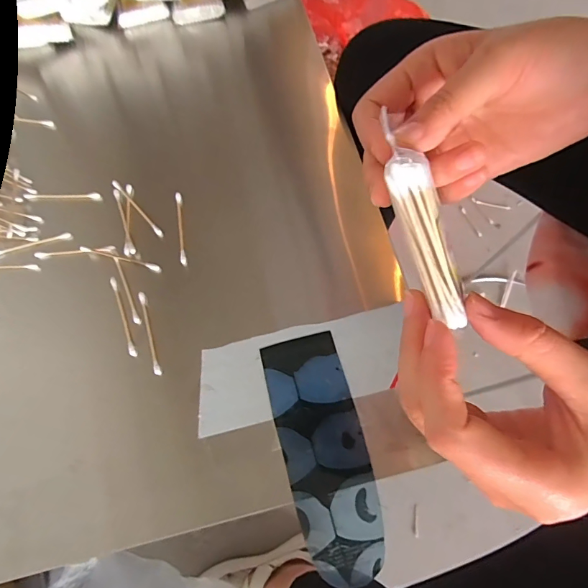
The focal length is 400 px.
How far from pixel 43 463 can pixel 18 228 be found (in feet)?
0.671

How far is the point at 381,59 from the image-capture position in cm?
38.9

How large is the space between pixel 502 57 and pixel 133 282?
0.300 m

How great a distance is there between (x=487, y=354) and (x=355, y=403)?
1.760 ft

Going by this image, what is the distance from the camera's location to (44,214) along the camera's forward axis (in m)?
0.374

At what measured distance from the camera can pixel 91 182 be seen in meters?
0.498

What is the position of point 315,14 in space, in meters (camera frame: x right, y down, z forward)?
(0.038, -0.507, 0.727)

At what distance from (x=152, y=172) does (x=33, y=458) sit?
0.362 m

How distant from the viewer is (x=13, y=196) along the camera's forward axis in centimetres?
37.4

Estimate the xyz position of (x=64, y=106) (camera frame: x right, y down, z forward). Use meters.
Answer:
(-0.271, -0.221, 0.474)

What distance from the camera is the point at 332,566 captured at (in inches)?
10.96

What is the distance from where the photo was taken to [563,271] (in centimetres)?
36.2

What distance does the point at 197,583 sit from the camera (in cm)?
54.9

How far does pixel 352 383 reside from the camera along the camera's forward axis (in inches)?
12.36

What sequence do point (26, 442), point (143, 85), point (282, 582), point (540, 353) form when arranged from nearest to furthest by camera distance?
point (540, 353)
point (26, 442)
point (143, 85)
point (282, 582)

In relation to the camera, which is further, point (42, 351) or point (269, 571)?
point (269, 571)

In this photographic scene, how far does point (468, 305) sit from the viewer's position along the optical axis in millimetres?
167

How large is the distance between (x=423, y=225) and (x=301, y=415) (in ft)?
0.641

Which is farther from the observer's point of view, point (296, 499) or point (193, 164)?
point (193, 164)

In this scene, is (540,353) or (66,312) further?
(66,312)

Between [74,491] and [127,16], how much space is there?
47.4 cm

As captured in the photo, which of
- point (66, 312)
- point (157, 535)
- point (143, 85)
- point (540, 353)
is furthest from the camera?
point (143, 85)

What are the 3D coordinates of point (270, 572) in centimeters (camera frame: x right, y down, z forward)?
(-3.4, 40.5, 58.4)
